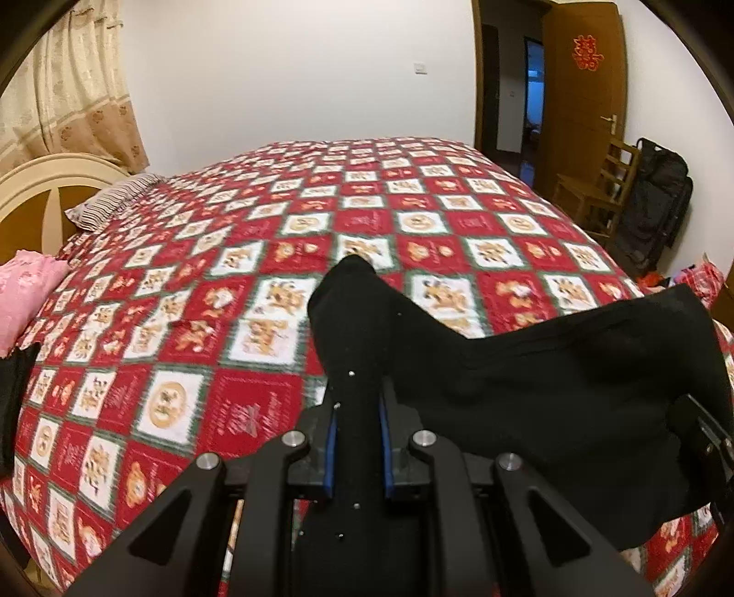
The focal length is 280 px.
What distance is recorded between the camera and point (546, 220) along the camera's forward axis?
45.3cm

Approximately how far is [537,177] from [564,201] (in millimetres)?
960

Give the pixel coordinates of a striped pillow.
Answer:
(114, 202)

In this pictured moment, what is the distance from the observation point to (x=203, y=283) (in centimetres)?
37.1

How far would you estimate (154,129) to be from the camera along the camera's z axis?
1.283 metres

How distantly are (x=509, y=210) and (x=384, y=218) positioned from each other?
26.1 cm

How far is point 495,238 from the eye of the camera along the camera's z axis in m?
0.403

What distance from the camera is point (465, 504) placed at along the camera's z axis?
50 millimetres

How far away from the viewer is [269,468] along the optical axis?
6.3 centimetres

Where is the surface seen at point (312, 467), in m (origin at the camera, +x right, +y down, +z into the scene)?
(-0.013, 0.042, 0.068)

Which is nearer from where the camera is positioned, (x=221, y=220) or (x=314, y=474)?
(x=314, y=474)

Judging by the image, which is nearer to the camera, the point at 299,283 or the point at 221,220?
the point at 299,283

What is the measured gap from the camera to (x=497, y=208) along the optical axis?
1.594 ft

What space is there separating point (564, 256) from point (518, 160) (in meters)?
4.035

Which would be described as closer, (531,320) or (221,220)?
(531,320)

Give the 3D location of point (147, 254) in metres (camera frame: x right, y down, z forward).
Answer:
(-0.472, -0.130, 0.488)

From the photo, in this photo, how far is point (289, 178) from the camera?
713mm

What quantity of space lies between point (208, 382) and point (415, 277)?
0.269 m
